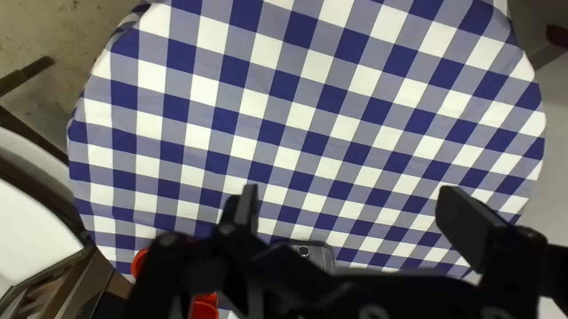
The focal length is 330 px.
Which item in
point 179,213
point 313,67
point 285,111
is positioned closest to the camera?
point 313,67

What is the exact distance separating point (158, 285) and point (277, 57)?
1.456ft

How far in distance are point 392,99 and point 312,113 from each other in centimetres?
13.2

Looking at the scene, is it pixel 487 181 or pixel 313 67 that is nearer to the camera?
pixel 313 67

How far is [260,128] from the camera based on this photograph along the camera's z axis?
0.554 metres

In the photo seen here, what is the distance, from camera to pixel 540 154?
23.83 inches

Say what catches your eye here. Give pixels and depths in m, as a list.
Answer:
- toaster [325, 257]: 0.677 m

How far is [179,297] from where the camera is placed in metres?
0.087

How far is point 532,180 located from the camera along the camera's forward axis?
0.636 m

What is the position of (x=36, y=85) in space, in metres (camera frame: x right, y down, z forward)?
(-1.022, -0.310, 1.342)

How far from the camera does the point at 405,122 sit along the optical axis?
55.4 cm

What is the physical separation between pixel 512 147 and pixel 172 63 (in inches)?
23.72

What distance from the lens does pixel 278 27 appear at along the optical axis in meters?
0.466

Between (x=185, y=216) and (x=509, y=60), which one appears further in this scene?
(x=185, y=216)

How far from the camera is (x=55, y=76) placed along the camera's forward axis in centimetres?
132.9

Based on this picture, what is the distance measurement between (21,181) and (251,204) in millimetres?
1019

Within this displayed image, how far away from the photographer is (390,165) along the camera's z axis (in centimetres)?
60.2

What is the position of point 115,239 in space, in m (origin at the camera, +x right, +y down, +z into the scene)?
(-0.361, 0.169, 0.694)
